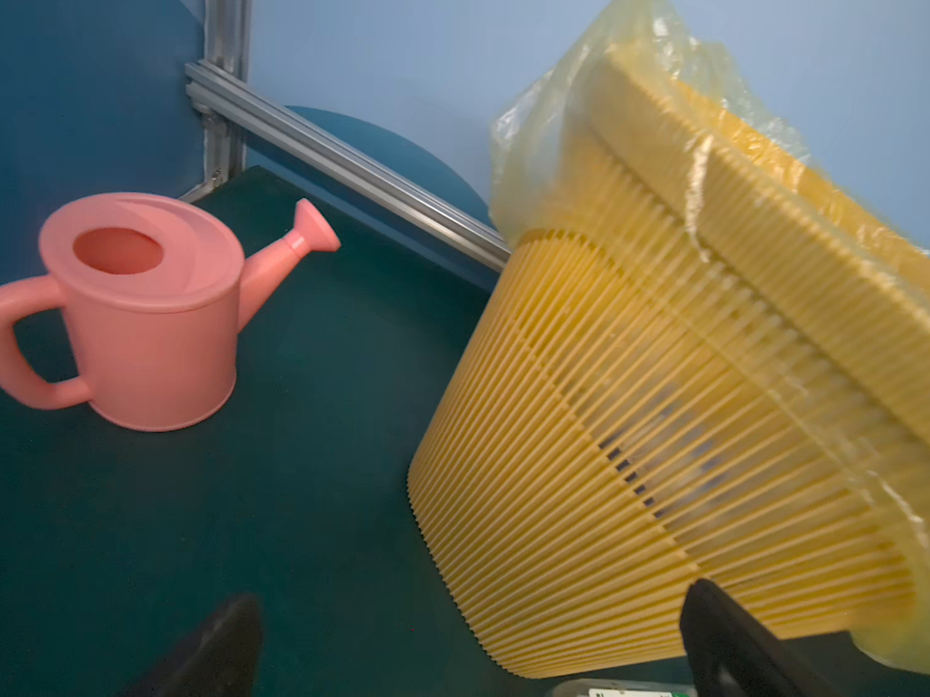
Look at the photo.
<question>Quick one: depth of the pink watering can?</question>
<answer>9.0 inches</answer>
<question>What translation, sideways and vertical only, points the jaws at the pink watering can?</question>
<answer>6.6 inches to the left, then 0.8 inches up</answer>
